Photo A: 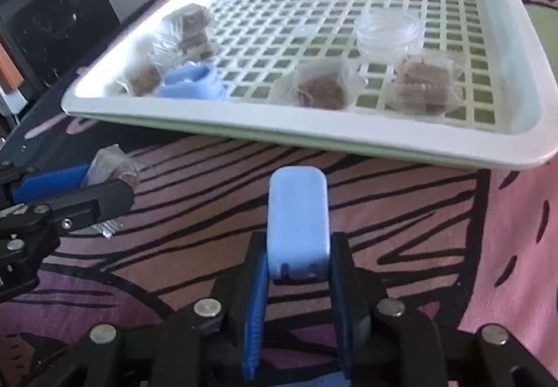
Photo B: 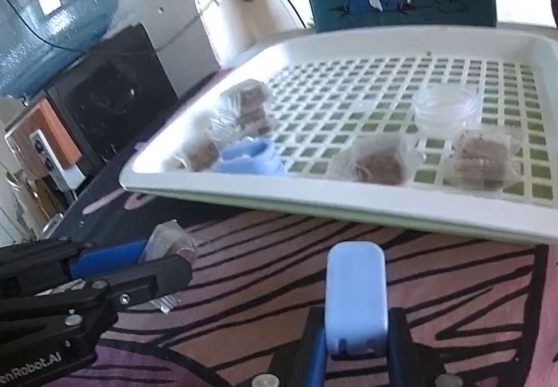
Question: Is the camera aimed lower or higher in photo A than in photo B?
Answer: lower

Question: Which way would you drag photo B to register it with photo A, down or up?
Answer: up

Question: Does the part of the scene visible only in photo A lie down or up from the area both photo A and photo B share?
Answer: down

